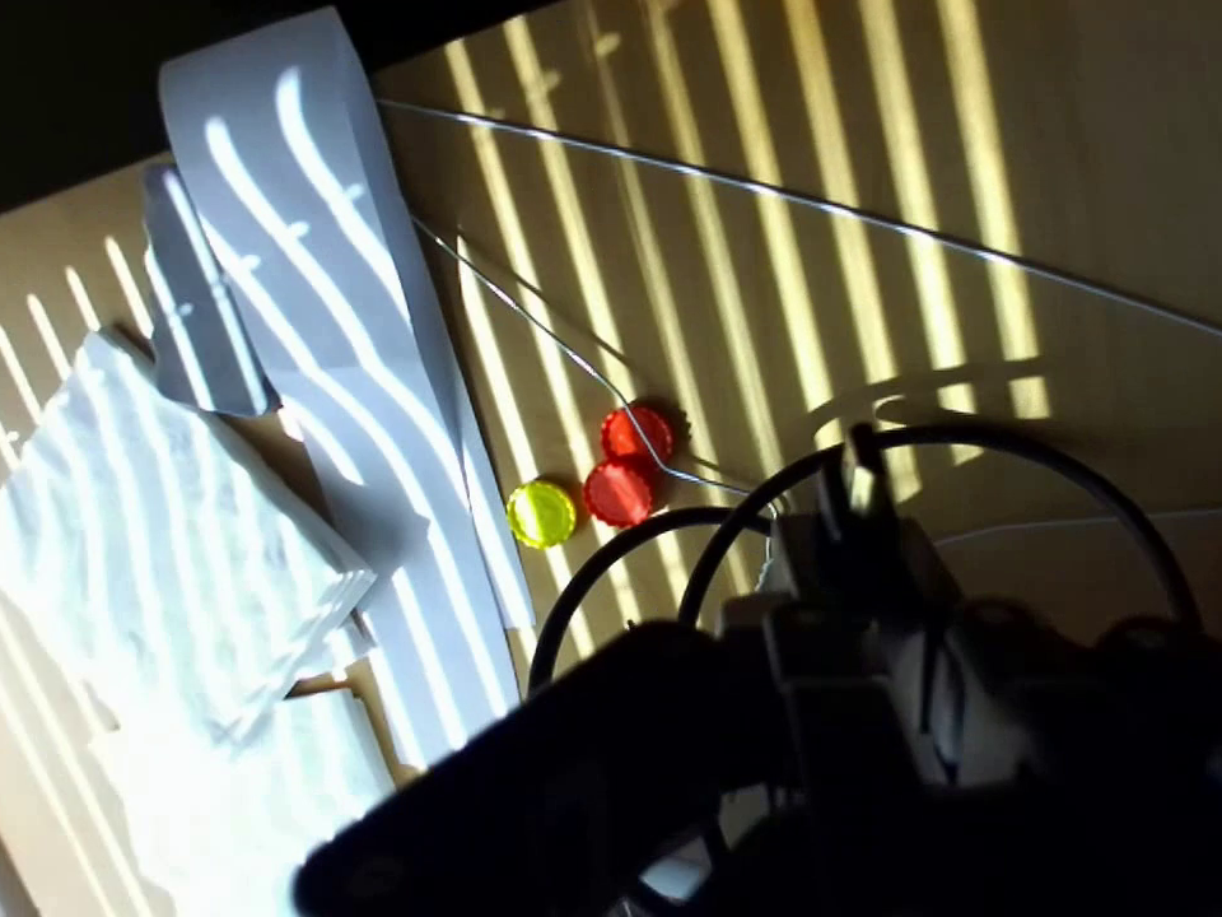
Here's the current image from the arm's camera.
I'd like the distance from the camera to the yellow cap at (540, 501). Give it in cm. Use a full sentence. The yellow cap at (540, 501) is at a depth of 41.5 cm.
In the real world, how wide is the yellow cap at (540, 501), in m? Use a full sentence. The real-world width of the yellow cap at (540, 501) is close to 0.031 m.
